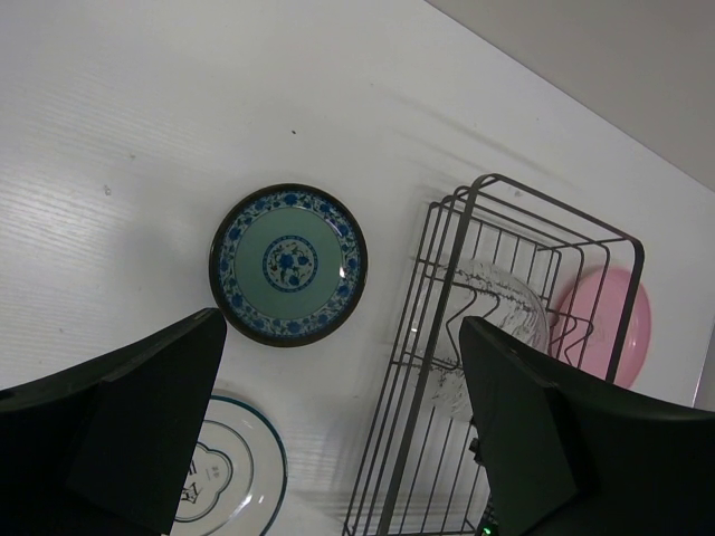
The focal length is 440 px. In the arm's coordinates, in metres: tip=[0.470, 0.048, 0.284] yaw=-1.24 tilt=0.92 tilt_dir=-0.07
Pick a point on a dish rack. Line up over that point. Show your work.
Dish rack: pixel (420, 485)
Spot straight below the gripper: (217, 273)
Gap right in the picture ≈ 0.229 m
Gap up in the picture ≈ -0.255 m
Picture right, in the arm's axes = (cos(yaw), sin(yaw)) = (cos(-1.24), sin(-1.24)) = (0.325, -0.946)
Picture up, in the arm's axes = (-sin(yaw), cos(yaw)) = (0.946, 0.325)
Move = gap right · picture right + gap up · picture up = 0.229 · (0.325, -0.946) + (-0.255) · (0.946, 0.325) = (-0.167, -0.300) m
New position = tip + move = (0.470, 0.048) + (-0.167, -0.300) = (0.303, -0.252) m
Length of the move = √((-0.167)² + (-0.300)²) = 0.343 m
Lined up already (within 0.02 m)? 0.343 ≥ 0.02, so no
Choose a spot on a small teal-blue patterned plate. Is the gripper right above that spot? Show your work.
Small teal-blue patterned plate: pixel (288, 251)
Spot straight below the gripper: (217, 273)
Gap right in the picture ≈ 0.066 m
Gap up in the picture ≈ 0.019 m
Picture right, in the arm's axes = (cos(yaw), sin(yaw)) = (cos(-1.24), sin(-1.24)) = (0.325, -0.946)
Picture up, in the arm's axes = (-sin(yaw), cos(yaw)) = (0.946, 0.325)
Move = gap right · picture right + gap up · picture up = 0.066 · (0.325, -0.946) + 0.019 · (0.946, 0.325) = (0.039, -0.056) m
New position = tip + move = (0.470, 0.048) + (0.039, -0.056) = (0.509, -0.008) m
Length of the move = √(0.039² + (-0.056)²) = 0.068 m
Lined up (within 0.02 m)? 0.068 ≥ 0.02, so no
